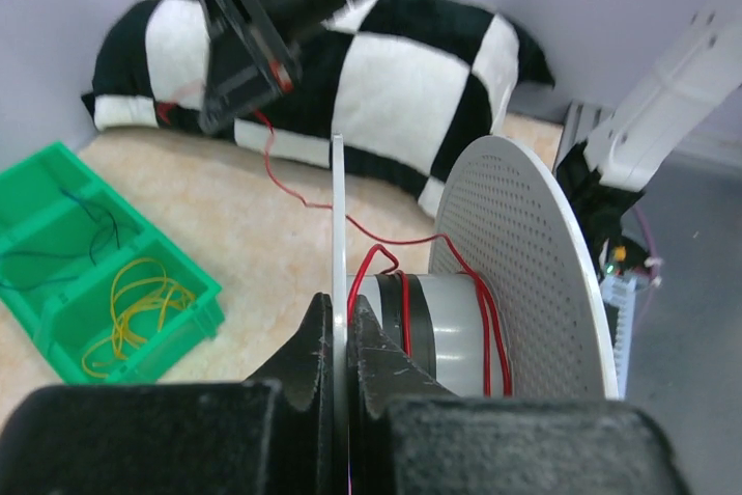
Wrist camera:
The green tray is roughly 7 inches across.
